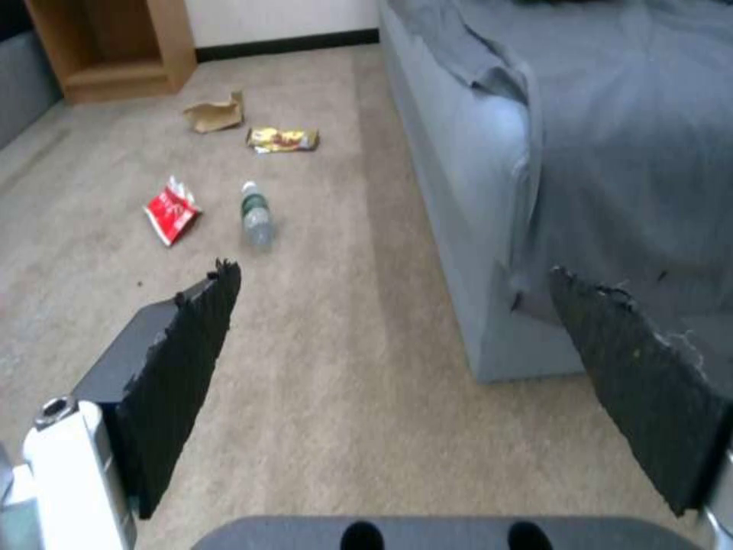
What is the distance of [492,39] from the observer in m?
0.43

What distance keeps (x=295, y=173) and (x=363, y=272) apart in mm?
361

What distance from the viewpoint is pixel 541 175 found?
1.055 feet

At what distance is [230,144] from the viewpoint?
3.550 ft

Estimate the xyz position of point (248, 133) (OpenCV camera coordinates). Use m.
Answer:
(-0.344, -0.308, 1.067)

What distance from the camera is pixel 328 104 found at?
1243 millimetres

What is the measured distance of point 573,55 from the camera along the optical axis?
1.286 ft

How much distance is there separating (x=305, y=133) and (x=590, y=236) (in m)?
0.86

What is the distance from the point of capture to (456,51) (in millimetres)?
465

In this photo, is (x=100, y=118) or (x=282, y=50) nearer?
(x=100, y=118)

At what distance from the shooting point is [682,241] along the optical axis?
351mm

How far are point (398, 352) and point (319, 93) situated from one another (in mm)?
955

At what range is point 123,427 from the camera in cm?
6.7

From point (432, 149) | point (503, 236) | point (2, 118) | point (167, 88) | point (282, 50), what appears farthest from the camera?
point (282, 50)

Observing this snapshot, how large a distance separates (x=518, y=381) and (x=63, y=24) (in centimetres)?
176.7

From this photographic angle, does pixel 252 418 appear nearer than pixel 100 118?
Yes

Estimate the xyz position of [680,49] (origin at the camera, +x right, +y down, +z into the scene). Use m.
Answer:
(0.343, -0.187, 0.408)

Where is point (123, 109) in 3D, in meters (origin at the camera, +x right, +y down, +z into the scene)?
(-0.879, -0.448, 1.325)

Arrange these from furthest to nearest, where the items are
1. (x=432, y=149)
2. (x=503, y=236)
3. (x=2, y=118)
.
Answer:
1. (x=2, y=118)
2. (x=432, y=149)
3. (x=503, y=236)

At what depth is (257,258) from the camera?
2.428 ft

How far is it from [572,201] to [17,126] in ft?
5.30

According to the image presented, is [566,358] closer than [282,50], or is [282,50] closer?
[566,358]

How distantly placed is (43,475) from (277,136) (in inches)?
42.27
